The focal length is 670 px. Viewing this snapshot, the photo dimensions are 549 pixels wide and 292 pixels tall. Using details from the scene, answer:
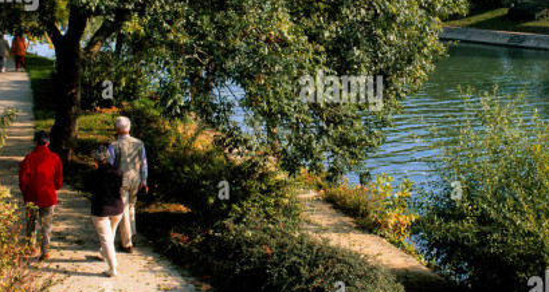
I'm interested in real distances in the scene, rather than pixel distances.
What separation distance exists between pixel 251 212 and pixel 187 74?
240 cm

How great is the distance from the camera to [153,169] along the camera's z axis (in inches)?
510

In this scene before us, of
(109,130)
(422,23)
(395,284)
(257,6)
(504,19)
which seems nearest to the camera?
(395,284)

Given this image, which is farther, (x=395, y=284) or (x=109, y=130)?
(x=109, y=130)

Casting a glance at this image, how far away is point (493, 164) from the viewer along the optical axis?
11604mm

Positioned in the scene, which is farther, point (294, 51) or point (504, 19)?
point (504, 19)

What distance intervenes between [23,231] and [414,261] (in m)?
7.25

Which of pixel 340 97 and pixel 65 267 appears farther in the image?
pixel 340 97

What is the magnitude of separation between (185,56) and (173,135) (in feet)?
10.7

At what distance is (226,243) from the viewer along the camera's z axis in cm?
1021

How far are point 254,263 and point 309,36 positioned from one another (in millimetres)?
4705

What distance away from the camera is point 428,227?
37.5 feet

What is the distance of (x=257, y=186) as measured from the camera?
36.6 ft

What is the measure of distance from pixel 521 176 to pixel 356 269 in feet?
13.0

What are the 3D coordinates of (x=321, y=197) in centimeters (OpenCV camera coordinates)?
(112, 122, 1596)

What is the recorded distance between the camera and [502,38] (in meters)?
62.9

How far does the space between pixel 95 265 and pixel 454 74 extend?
1412 inches

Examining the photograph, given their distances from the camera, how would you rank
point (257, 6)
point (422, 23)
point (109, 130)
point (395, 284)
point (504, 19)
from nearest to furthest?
1. point (395, 284)
2. point (257, 6)
3. point (422, 23)
4. point (109, 130)
5. point (504, 19)

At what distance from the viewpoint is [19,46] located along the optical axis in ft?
88.8

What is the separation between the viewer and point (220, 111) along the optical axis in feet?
36.8

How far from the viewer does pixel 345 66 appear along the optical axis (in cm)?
1223

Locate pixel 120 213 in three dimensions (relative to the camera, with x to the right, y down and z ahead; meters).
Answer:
(-2.19, 0.97, 9.96)

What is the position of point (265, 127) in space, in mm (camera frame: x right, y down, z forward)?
(-148, -307, 11387)
